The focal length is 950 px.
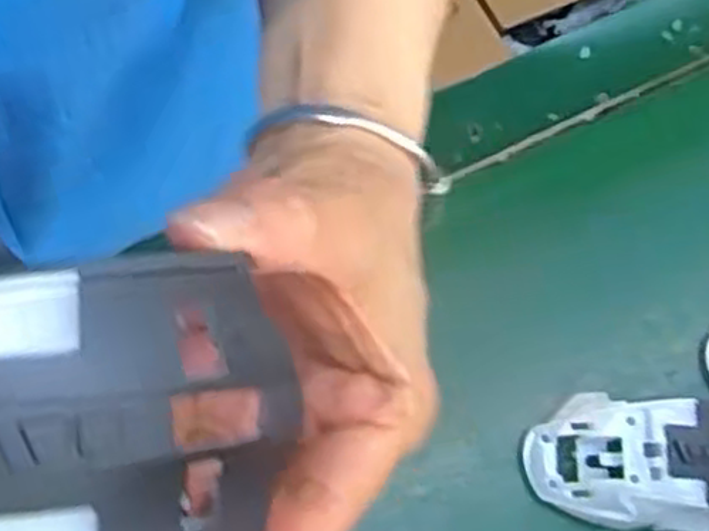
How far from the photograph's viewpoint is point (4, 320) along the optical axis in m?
0.146

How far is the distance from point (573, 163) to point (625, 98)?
0.046 metres

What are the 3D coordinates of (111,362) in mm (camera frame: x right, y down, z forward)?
(-40, 16, 152)

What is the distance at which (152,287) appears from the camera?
159 millimetres

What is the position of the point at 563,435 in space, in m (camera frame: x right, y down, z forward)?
(0.102, 0.086, 0.498)

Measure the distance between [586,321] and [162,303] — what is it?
450mm

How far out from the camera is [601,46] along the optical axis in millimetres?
594

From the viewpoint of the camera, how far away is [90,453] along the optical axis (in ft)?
0.483

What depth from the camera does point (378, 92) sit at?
10.75 inches

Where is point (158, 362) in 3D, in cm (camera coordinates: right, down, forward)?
(-3.3, 1.6, 15.7)

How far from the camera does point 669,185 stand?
1.975 feet

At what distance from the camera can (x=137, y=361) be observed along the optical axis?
15.4 cm

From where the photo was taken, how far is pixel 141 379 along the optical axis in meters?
0.154

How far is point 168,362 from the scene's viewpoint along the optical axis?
158mm
